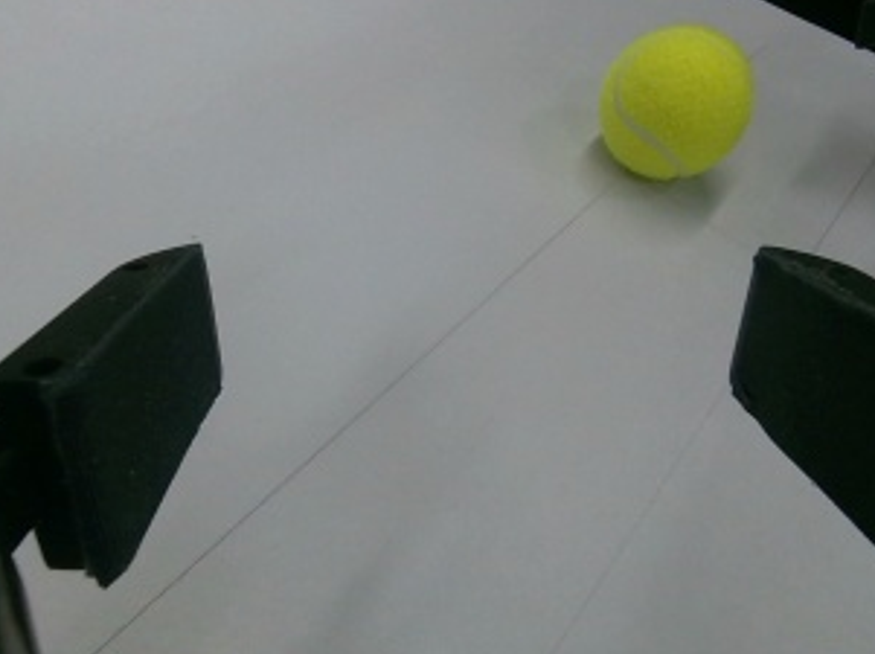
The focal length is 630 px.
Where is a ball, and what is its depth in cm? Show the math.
Location: (675, 100)
Opposite edges: (677, 24), (677, 178)
Size in the image = 178 − 24 = 154 px
Physical size ≈ 6.5 cm
Depth = focal length × physical size / size in the image = 630 × 6.5 / 154 = 26.6 cm
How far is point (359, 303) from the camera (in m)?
0.238
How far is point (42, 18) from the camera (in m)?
0.303
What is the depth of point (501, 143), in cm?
30.7
